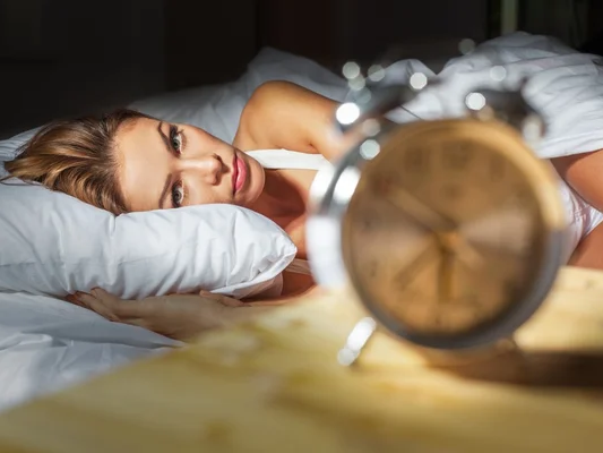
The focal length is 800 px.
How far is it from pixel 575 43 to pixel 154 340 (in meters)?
1.28

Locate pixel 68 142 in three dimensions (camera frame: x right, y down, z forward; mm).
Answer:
(-304, -110, 1046)

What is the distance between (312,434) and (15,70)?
87cm

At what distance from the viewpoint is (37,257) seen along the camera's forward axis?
2.83 ft

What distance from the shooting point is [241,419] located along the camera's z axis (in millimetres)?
445

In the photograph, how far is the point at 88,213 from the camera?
0.91m

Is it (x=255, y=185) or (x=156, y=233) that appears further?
(x=255, y=185)

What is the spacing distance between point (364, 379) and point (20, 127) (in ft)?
2.76

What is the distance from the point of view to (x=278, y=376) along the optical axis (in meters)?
0.51

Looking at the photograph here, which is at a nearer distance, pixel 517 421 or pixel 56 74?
pixel 517 421

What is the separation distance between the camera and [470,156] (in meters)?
0.51

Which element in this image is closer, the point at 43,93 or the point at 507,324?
the point at 507,324

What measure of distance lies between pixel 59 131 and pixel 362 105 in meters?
0.67

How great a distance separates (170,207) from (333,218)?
20.8 inches

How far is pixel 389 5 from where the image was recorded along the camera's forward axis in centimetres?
159

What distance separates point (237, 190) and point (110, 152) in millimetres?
168

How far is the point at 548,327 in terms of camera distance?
596 millimetres

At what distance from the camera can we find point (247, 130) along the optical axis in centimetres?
127

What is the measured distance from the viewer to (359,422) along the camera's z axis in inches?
17.5

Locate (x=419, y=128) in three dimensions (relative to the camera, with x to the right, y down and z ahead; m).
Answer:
(0.07, -0.06, 0.50)

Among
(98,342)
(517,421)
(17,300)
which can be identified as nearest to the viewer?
(517,421)

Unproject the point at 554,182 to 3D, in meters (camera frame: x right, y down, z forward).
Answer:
(0.16, -0.03, 0.50)

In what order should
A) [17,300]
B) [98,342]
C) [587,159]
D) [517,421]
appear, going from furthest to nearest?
[587,159] → [17,300] → [98,342] → [517,421]
